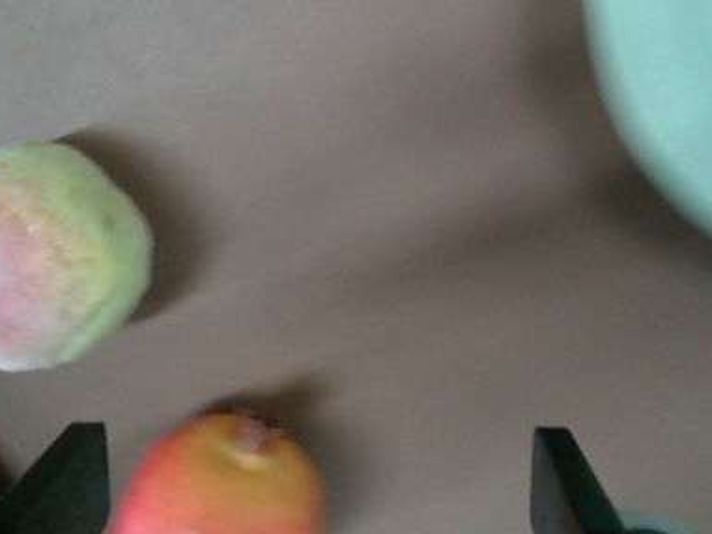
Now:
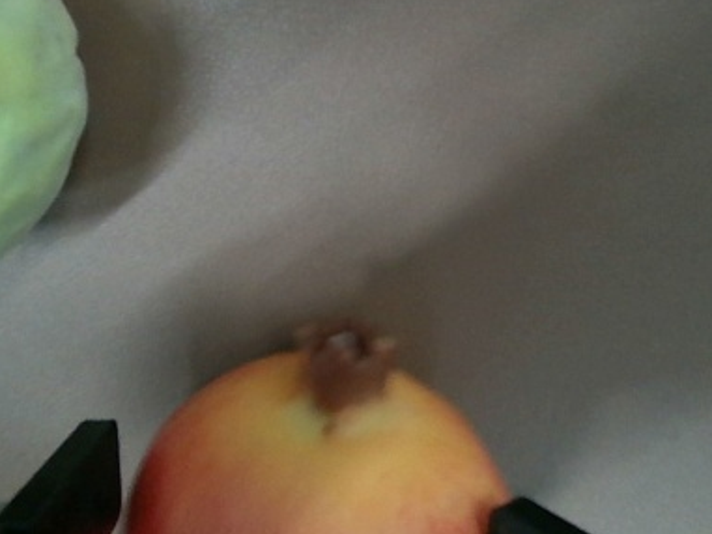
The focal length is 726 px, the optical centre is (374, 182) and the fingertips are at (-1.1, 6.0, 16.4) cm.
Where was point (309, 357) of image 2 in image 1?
[240, 421]
